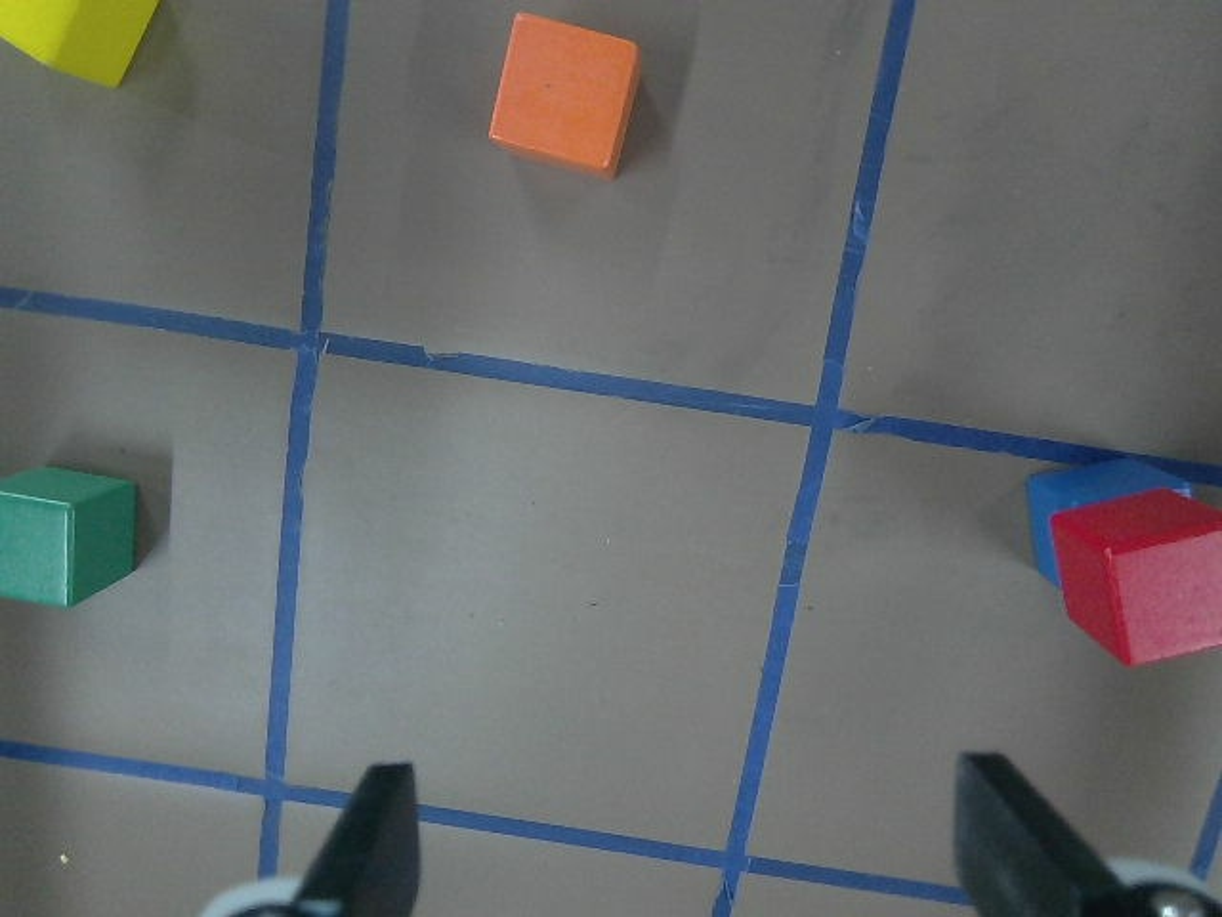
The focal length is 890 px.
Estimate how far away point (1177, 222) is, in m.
0.394
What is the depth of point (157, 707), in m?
0.462
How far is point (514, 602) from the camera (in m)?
0.442
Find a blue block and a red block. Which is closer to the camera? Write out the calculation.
Blue block: pixel (1054, 491), depth ~ 39.3 cm
Red block: pixel (1138, 558), depth ~ 32.9 cm
Comparison: 32.9 < 39.3
Closer: red block
